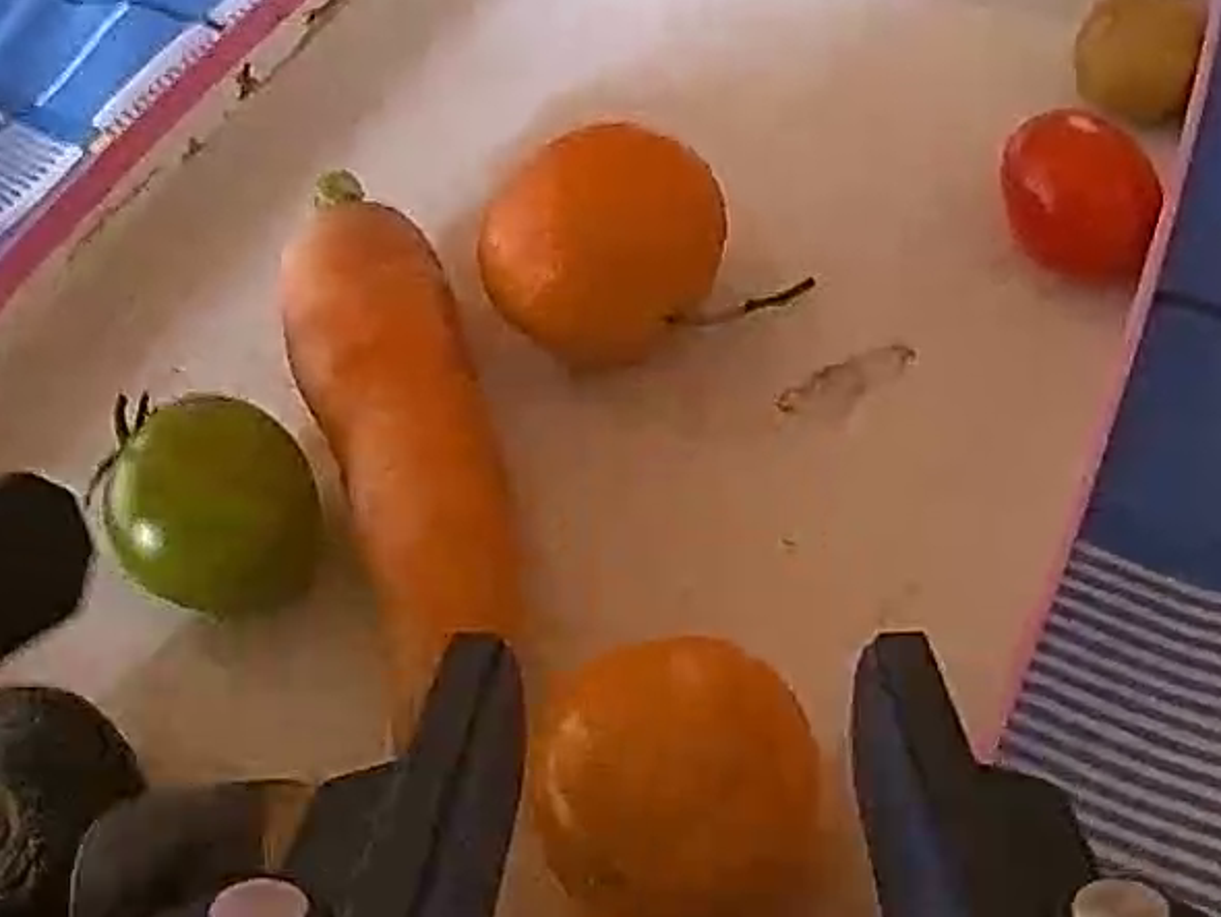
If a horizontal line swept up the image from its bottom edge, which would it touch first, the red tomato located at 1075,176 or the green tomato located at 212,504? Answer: the green tomato
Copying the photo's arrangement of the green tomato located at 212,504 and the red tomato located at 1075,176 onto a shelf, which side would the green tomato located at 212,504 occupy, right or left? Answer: left
